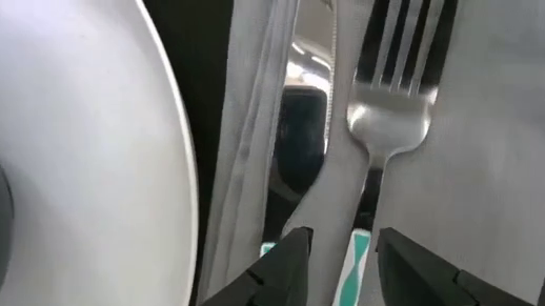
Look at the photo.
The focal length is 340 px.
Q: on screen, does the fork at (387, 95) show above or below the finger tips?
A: above
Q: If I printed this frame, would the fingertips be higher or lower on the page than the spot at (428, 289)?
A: higher
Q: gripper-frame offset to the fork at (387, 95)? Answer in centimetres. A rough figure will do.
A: 1 cm right, 4 cm up and 3 cm forward
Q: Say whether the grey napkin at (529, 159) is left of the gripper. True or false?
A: false
